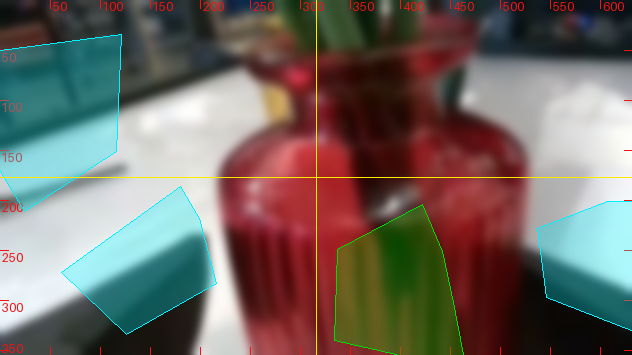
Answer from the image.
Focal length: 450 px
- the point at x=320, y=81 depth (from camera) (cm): 6.8
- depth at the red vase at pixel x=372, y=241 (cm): 6.5
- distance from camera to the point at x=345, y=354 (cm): 7.4
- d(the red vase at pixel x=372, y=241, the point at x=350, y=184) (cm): 1.0
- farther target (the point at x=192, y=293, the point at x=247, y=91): point at x=247, y=91
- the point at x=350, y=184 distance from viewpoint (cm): 6.9
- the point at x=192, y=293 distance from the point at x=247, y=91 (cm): 50.2
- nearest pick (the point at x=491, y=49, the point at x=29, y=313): point at x=29, y=313
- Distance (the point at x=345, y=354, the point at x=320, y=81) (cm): 4.4
